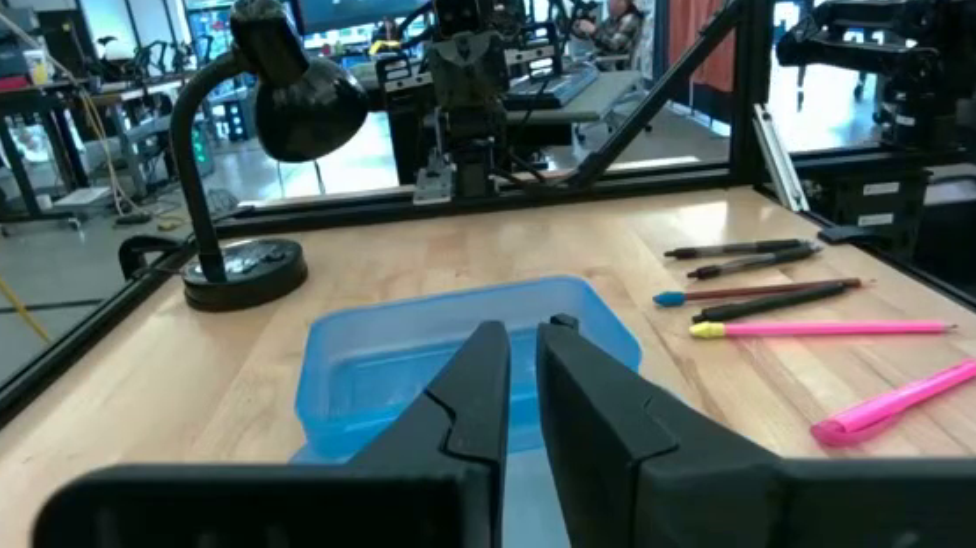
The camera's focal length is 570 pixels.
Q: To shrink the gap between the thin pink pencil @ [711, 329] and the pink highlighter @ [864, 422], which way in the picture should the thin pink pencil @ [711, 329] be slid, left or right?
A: right
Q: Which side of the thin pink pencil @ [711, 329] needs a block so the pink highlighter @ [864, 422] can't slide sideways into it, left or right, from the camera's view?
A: right
